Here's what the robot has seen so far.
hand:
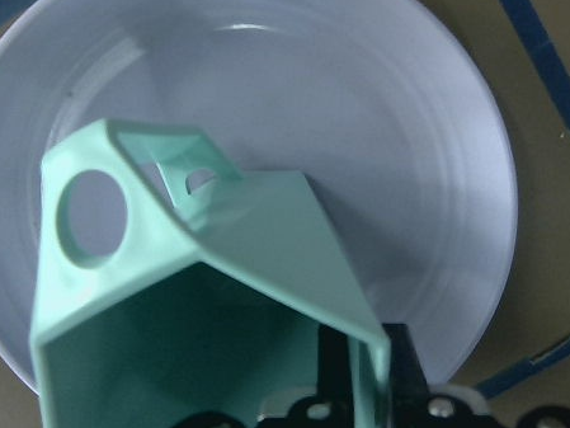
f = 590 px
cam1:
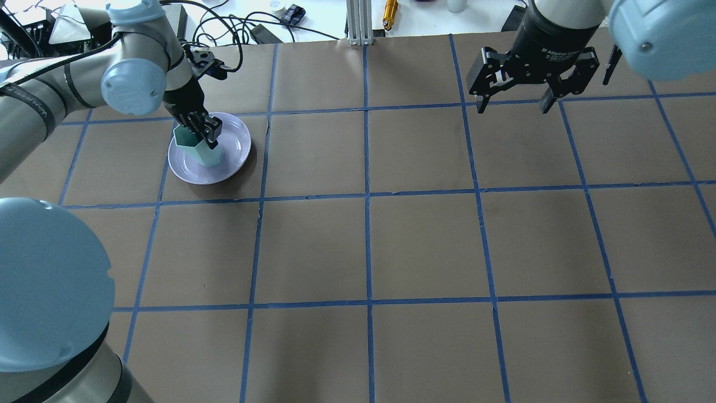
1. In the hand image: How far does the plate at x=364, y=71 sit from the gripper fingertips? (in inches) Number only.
4.0
